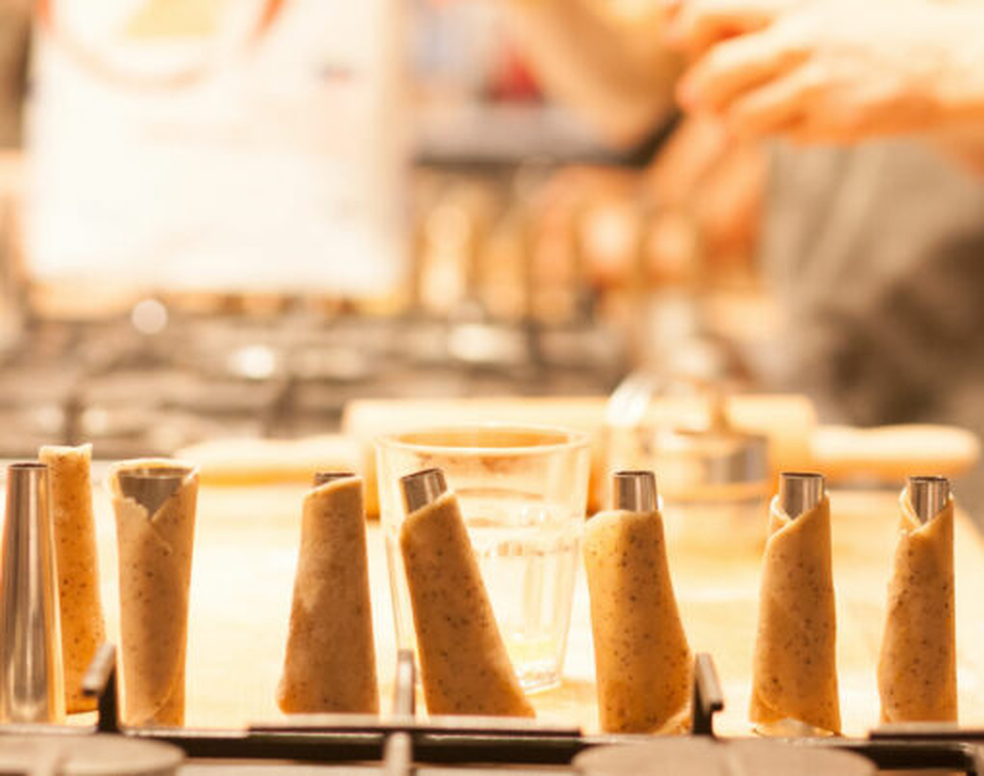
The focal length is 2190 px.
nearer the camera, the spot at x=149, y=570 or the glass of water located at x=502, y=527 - The spot at x=149, y=570
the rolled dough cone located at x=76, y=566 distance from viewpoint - 87.7cm
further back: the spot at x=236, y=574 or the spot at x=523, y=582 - The spot at x=236, y=574
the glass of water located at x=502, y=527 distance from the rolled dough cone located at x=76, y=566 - 19.8cm
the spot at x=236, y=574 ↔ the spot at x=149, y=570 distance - 32.3cm
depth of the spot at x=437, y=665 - 82.3cm
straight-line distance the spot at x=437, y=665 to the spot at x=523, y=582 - 15.6cm
